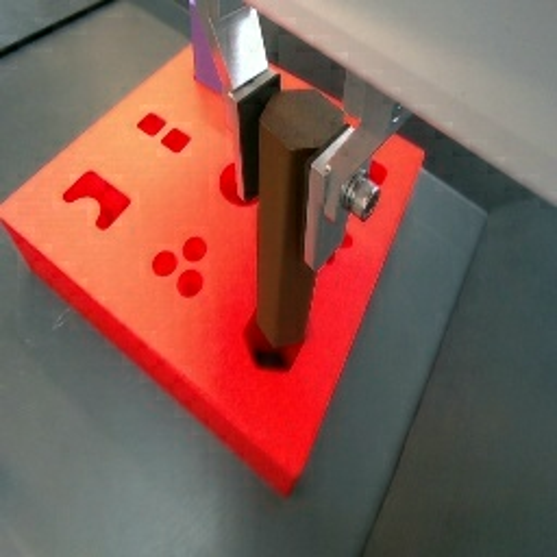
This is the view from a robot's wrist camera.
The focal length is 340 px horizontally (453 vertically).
Operator: Is the surface at [194, 209] farther from the camera than the surface at [168, 360], or is it the other way around?
A: the surface at [194, 209]
B: the surface at [168, 360]
Robot: A
Operator: What's the camera's distance to the surface at [275, 299]?
A: 16.6 cm
B: 30.9 cm
C: 57.6 cm
Robot: A
Operator: What's the distance to the surface at [531, 288] from the camera position?
A: 15.7 cm
B: 24.2 cm
C: 37.4 cm
Robot: B
